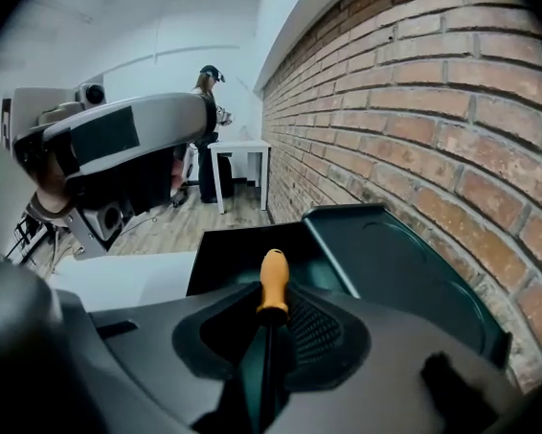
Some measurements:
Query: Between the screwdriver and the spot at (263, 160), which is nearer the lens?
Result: The screwdriver
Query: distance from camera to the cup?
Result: Not in view
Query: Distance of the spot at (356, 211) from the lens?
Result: 175 millimeters
